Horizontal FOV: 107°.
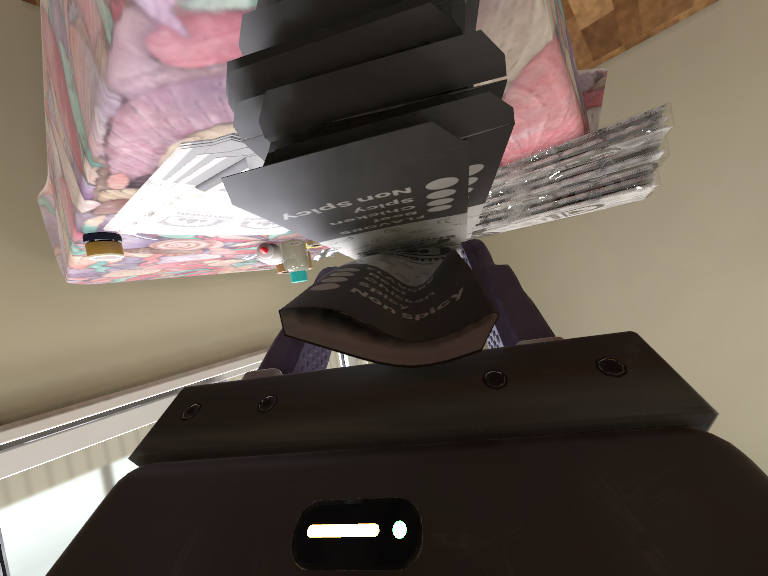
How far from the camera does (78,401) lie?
0.706 meters

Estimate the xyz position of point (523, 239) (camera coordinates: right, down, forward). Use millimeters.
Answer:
(852, -296, 1733)

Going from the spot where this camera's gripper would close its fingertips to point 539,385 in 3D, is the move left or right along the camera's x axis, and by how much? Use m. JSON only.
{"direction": "right", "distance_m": 0.020}

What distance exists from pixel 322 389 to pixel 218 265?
0.787m

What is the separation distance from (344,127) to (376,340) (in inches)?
2.03

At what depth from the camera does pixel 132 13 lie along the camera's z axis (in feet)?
0.360

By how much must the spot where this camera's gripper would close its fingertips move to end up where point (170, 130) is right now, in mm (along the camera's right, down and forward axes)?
(-143, -90, 27)

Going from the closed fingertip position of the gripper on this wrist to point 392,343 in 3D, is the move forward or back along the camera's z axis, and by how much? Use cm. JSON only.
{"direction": "back", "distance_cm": 8.0}

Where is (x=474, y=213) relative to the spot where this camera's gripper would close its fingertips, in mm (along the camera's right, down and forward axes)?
(40, -31, 1)

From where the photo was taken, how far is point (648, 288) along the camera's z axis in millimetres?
1370

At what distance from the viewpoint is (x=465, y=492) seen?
0.041 meters

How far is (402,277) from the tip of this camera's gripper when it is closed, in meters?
0.004

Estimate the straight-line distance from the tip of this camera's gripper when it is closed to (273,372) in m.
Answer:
0.085

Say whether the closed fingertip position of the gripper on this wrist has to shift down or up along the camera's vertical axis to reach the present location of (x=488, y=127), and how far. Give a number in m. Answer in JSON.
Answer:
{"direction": "up", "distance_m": 0.025}

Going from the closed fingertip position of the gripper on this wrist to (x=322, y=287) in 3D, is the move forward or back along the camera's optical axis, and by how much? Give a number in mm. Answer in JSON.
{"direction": "back", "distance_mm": 61}

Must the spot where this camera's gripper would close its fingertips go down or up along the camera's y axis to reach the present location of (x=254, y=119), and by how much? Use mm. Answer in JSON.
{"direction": "up", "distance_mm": 29}

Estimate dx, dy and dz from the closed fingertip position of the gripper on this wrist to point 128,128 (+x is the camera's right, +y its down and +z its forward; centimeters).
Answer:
(-16.2, -8.6, 1.8)

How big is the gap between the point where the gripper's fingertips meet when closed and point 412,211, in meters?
0.046

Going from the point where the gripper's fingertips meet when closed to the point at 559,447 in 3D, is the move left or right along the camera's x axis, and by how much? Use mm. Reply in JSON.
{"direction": "right", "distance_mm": 18}

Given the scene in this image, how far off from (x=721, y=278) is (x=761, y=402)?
532mm
